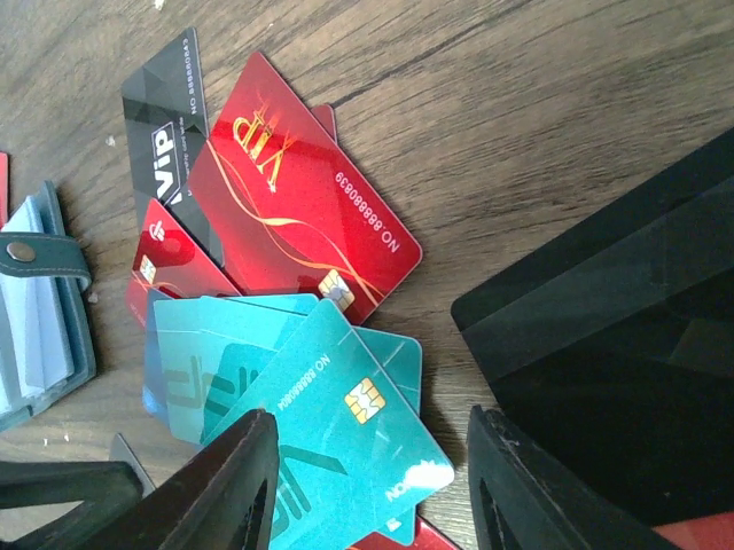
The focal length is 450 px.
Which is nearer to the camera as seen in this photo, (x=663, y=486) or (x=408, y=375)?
(x=663, y=486)

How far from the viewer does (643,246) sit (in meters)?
0.079

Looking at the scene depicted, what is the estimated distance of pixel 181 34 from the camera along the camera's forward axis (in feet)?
0.520

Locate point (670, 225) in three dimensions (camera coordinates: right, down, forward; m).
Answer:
(0.053, -0.009, 0.077)

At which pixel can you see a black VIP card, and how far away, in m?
[159, 103], 0.169 m

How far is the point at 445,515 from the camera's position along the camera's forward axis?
0.351 feet

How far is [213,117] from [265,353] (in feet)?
0.265

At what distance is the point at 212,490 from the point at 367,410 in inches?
2.19

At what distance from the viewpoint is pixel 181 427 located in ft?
0.556

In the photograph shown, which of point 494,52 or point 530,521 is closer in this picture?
point 530,521

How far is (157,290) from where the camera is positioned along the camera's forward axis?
0.175m

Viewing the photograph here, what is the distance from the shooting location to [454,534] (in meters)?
0.106

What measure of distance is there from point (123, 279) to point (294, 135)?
4.59 inches

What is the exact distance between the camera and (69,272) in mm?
192

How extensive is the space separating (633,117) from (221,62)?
12.4 cm

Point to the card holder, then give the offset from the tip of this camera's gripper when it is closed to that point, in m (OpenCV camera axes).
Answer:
(34, 321), offset (-0.170, -0.011, 0.131)

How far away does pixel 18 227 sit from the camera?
0.769 feet

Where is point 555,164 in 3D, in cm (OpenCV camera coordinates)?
(3.8, -2.2, 8.8)

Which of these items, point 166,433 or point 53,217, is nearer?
point 166,433
